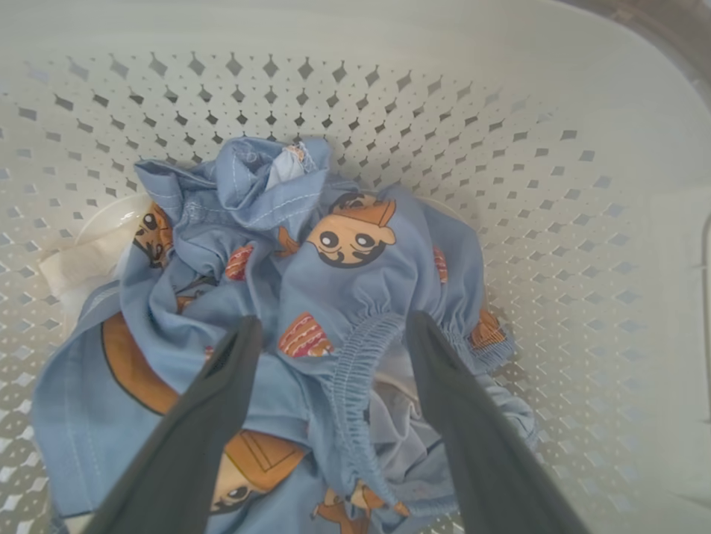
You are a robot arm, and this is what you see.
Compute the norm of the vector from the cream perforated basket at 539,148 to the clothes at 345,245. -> about 9.1 cm
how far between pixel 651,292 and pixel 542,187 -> about 5.9 cm
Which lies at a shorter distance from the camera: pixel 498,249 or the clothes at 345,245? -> the clothes at 345,245
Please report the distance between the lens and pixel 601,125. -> about 13.5 cm
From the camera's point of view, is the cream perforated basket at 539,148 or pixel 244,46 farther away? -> the cream perforated basket at 539,148
